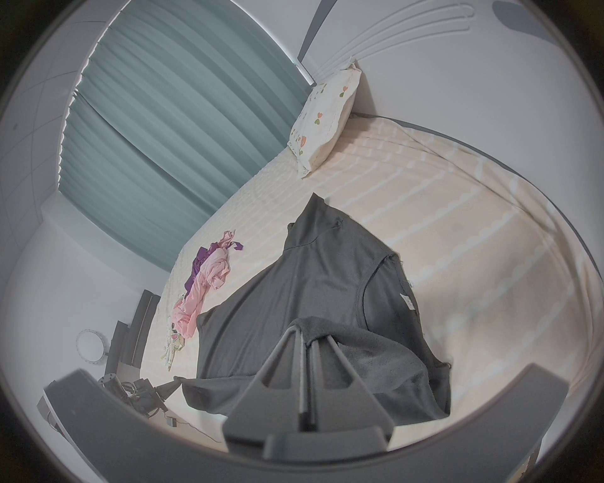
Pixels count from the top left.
Measured from the camera, the spot at pixel (180, 352) is 0.485 m away.
Between the spot at pixel (440, 322) and the spot at pixel (189, 158), the one lying at greater depth is the spot at pixel (189, 158).
The Euclidean distance from the spot at pixel (440, 322) to the spot at pixel (294, 240) measures 0.317 m.
From where the picture was taken, the spot at pixel (294, 240) is about 0.385 m away.
From the viewpoint of this photo, the spot at pixel (389, 211) is 0.292 m away.
